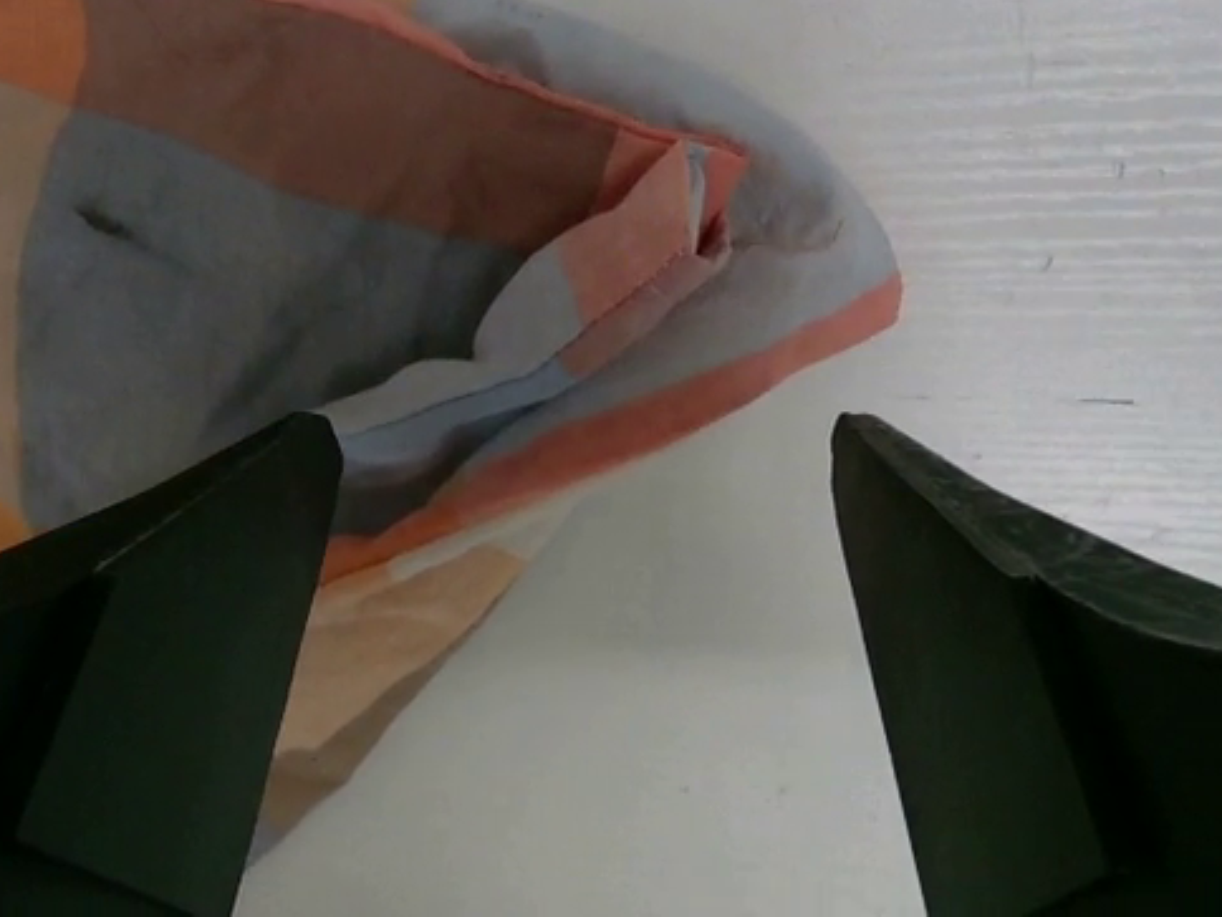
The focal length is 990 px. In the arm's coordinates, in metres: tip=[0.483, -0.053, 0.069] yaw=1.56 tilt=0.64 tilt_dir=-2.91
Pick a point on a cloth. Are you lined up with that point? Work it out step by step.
Cloth: pixel (180, 160)
Going straight down, the gripper lands at: (597, 397)
Offset right in the image ≈ -0.080 m
Offset up in the image ≈ 0.037 m
Image right, in the arm's axes = (cos(yaw), sin(yaw)) = (cos(1.56), sin(1.56)) = (0.011, 1.000)
Image up, in the arm's axes = (-sin(yaw), cos(yaw)) = (-1.000, 0.011)
Move = offset right × image right + offset up × image up = -0.080 × (0.011, 1.000) + 0.037 × (-1.000, 0.011) = (-0.038, -0.080) m
New position = tip + move = (0.483, -0.053) + (-0.038, -0.080) = (0.445, -0.133) m
Length of the move = √((-0.038)² + (-0.080)²) = 0.089 m
Lined up (within 0.02 m)? 0.089 ≥ 0.02, so no
